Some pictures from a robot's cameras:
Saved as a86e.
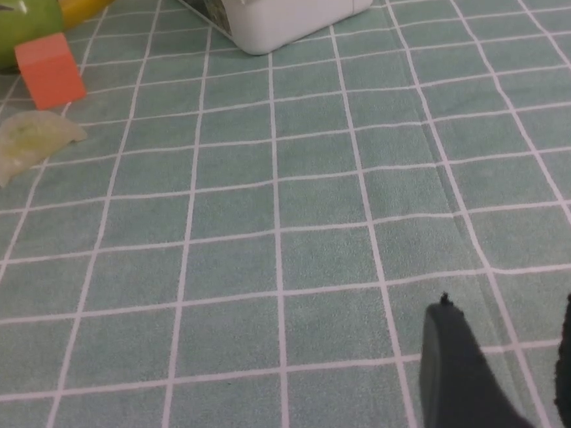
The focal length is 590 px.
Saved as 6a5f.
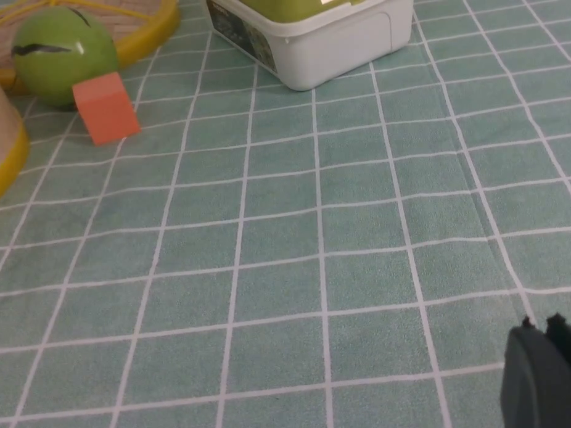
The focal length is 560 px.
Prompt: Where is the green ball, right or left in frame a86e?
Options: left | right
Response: left

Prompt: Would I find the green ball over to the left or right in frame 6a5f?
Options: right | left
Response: left

